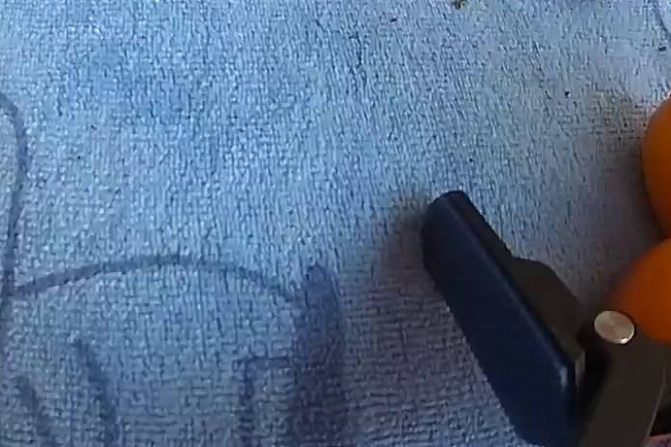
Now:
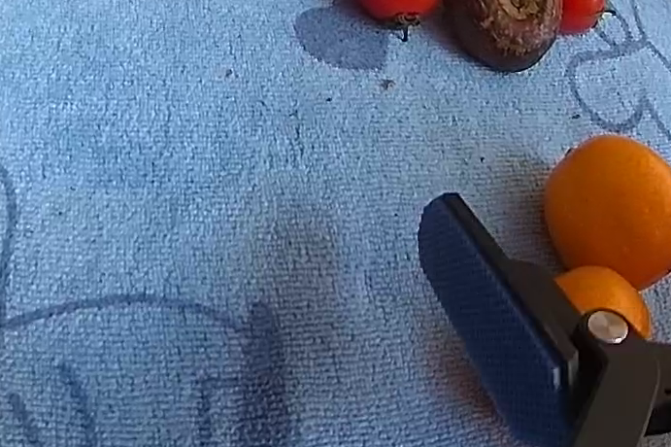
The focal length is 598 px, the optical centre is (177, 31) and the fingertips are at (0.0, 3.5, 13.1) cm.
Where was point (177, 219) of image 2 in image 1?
[218, 162]
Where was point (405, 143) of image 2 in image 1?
[481, 72]
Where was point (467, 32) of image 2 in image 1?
out of view
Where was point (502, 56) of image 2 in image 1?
out of view
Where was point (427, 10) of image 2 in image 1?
out of view
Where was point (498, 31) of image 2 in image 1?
out of view
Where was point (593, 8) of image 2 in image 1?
out of view
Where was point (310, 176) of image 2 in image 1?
[374, 111]
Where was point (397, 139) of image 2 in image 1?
[473, 67]
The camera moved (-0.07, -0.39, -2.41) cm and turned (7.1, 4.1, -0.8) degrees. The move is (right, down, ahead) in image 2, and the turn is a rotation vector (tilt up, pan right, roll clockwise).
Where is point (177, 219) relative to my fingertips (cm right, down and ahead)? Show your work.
Same point in image 1: (218, 162)
Lens distortion: too large to triangulate
Depth by eye ≈ 13.6 cm
Right of the camera = (x − centre x) × depth / focal length = (177 − 177) × 13.6 / 598 = 0.0 cm
Down from the camera = (y − centre y) × depth / focal length = (219 − 31) × 13.6 / 598 = 4.3 cm
Offset = (right, down, depth) − fingertips = (0.0, 4.3, 13.6) − (0.0, 3.5, 13.1) = (0.0, 0.8, 0.5) cm
Between the fingers? maybe
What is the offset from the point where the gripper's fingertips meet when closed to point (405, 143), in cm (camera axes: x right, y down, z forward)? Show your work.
Same point in image 1: (481, 72)
Lens distortion: too large to triangulate
Depth by eye ≈ 15.2 cm
Right of the camera ≈ 6.2 cm
Down from the camera ≈ 3.0 cm
Offset = (right, down, depth) − fingertips = (6.2, 3.0, 15.2) − (0.0, 3.5, 13.1) = (6.2, -0.5, 2.1) cm
Between the fingers? no
